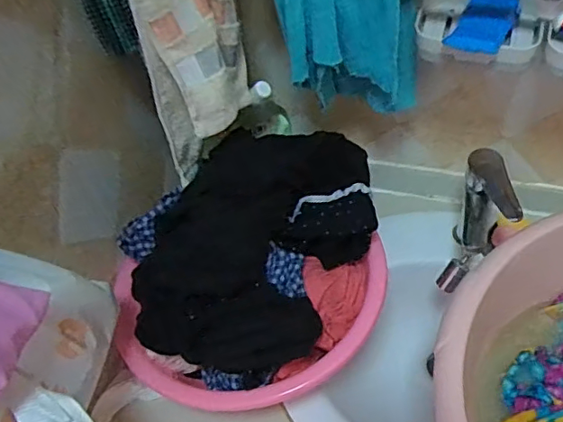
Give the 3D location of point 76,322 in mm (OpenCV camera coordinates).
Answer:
(-180, 102, 487)

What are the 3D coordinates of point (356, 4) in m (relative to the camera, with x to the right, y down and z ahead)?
(0.080, -0.202, 0.580)

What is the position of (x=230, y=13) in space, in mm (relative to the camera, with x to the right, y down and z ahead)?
(-47, -195, 601)

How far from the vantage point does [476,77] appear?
685 mm

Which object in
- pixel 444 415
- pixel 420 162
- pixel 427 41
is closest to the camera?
pixel 444 415

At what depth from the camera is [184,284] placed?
575 millimetres

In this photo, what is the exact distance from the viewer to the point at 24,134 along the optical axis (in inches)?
22.56

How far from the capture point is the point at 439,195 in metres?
0.86

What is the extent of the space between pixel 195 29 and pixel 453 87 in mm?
349

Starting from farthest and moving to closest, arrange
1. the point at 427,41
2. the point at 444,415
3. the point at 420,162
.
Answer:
the point at 420,162, the point at 427,41, the point at 444,415

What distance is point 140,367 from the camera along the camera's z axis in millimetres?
609

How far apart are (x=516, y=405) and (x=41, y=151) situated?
56.0 centimetres

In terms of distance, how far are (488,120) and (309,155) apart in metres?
0.26

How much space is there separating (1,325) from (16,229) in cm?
20.8

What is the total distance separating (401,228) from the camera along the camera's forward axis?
2.802ft

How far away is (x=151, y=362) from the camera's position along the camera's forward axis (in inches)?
24.48

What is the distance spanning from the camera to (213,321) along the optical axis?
1.915 ft

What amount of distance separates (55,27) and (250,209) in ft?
0.85

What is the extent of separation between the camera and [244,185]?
627 mm

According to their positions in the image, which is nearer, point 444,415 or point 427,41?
point 444,415

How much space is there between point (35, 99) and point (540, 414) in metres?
0.59

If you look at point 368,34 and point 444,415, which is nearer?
point 444,415
